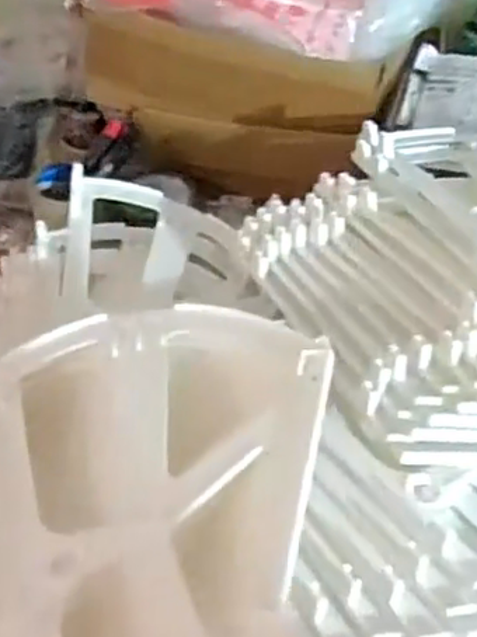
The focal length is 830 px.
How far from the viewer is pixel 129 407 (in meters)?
0.457

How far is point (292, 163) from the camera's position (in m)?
0.883

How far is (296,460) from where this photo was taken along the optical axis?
1.320ft

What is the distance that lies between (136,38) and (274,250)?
35.0 cm

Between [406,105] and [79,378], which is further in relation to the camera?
[406,105]

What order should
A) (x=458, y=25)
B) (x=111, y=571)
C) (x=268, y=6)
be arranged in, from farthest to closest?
(x=458, y=25) → (x=268, y=6) → (x=111, y=571)

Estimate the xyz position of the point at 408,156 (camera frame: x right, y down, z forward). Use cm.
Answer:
(14.4, -13.7, 69.0)

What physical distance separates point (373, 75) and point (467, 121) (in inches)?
4.13

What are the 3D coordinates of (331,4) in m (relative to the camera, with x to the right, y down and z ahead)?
(0.090, -0.304, 0.788)

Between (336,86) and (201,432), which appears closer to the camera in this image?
(201,432)

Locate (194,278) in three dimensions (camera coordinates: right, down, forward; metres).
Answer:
(-0.039, -0.036, 0.738)

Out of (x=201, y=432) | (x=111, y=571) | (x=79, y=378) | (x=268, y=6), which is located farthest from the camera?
(x=268, y=6)

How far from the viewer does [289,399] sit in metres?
0.431

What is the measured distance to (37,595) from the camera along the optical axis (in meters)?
0.397

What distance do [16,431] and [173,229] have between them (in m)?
0.313

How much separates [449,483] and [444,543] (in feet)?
0.179

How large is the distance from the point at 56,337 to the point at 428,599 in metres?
0.265

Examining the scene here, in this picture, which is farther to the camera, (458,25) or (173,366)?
(458,25)

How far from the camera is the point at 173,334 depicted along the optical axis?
48.8 centimetres

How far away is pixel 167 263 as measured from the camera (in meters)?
0.708

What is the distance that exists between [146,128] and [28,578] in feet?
1.841

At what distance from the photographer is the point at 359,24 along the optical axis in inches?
30.97

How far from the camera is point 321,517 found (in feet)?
1.618
